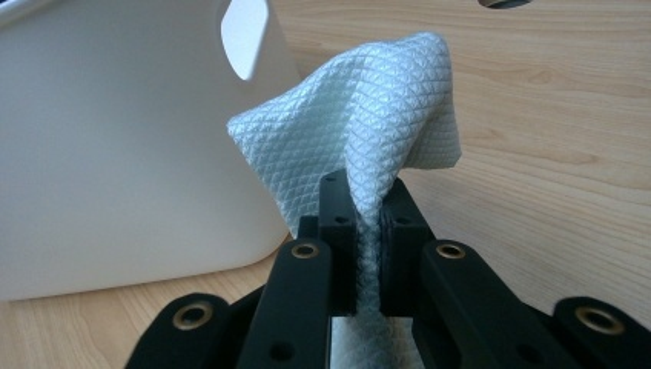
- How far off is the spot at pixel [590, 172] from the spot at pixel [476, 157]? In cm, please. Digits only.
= 5.3
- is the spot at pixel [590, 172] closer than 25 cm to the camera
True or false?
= True
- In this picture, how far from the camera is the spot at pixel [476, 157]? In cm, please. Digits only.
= 19.3
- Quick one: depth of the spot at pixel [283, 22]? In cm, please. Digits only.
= 40.1
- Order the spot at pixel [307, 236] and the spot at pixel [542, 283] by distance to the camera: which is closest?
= spot at pixel [307, 236]
